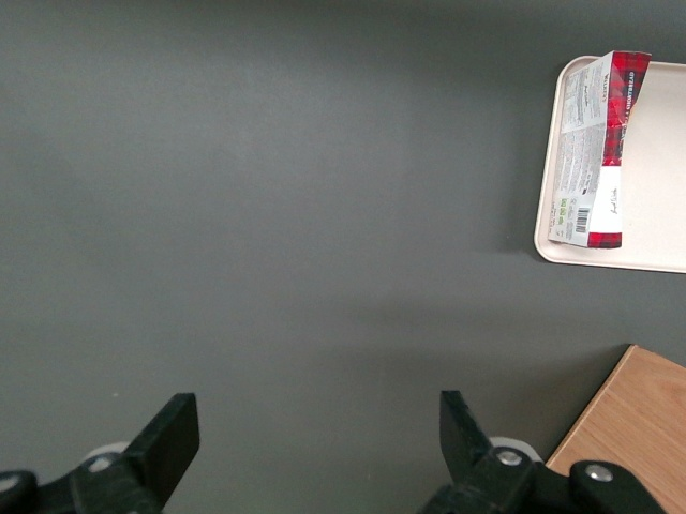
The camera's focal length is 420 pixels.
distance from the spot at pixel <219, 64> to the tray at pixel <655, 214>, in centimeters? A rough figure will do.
61 cm.
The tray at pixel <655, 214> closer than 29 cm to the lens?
No.
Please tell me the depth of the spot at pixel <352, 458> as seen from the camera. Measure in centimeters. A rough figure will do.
61 cm.
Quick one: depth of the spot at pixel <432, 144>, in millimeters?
544 mm.
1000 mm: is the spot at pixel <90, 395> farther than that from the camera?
No.
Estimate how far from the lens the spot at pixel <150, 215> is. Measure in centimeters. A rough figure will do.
56 cm.
